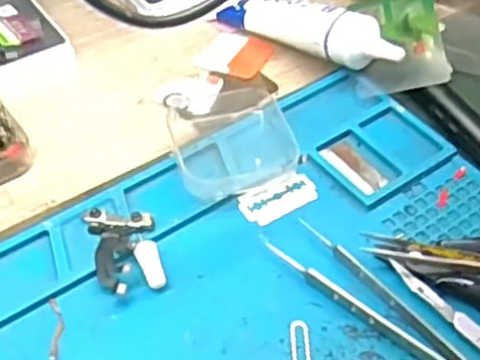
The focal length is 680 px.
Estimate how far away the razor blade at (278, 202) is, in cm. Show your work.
Edges: (243, 215), (312, 181)
Actual span: about 4.0 cm
Apparent span = sqrt((312 - 243)^2 + (215 - 181)^2) = 77 px
Depth = focal length * actual span / apparent span = 680 * 4.0 / 77 = 35.3 cm
